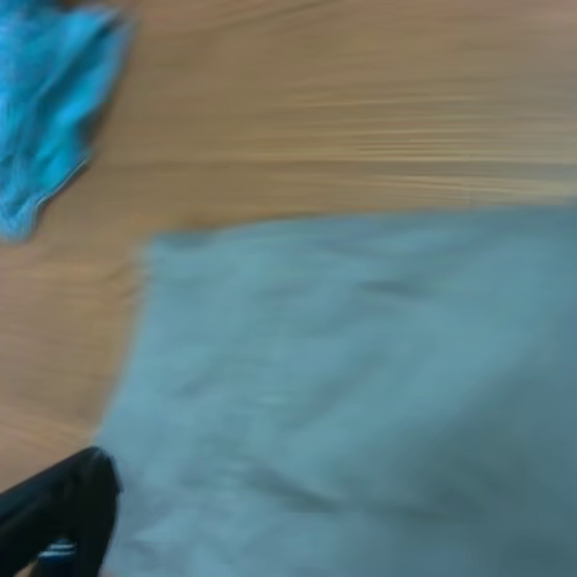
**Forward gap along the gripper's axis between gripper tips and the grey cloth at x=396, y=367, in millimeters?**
Approximately 190 millimeters.

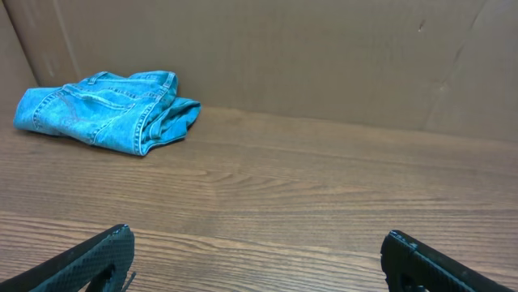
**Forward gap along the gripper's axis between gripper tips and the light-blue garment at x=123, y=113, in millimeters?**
Approximately 351 millimeters.

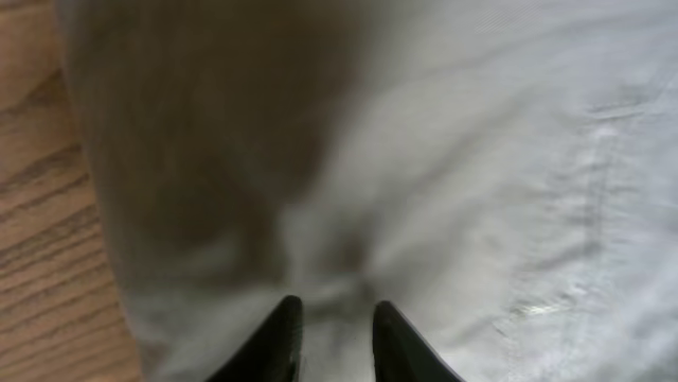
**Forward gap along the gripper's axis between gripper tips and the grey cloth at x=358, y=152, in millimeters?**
Approximately 36 millimeters.

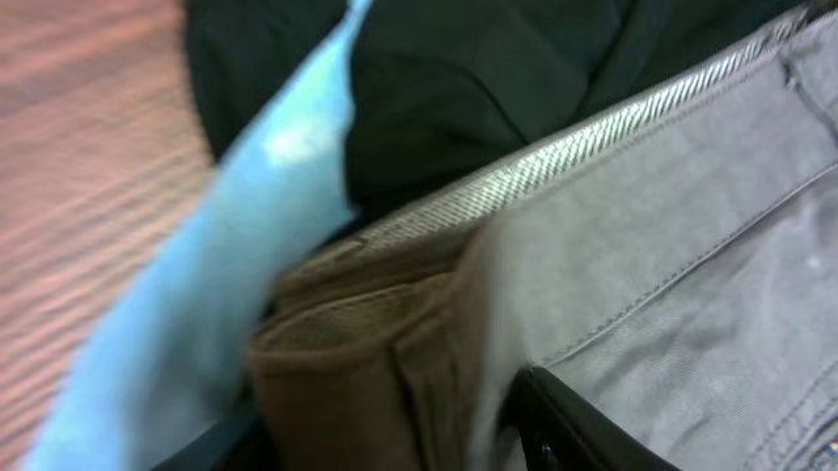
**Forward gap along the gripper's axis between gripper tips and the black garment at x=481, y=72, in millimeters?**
Approximately 48 millimeters.

